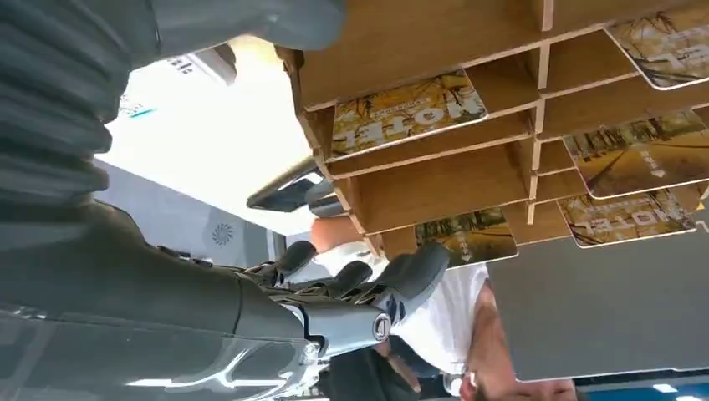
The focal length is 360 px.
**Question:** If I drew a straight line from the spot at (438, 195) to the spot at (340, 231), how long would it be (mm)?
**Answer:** Straight line: 394 millimetres.

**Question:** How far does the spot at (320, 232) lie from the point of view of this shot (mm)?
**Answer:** Estimated at 632 millimetres.

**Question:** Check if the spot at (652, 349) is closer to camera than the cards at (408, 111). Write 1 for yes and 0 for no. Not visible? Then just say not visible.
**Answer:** 0

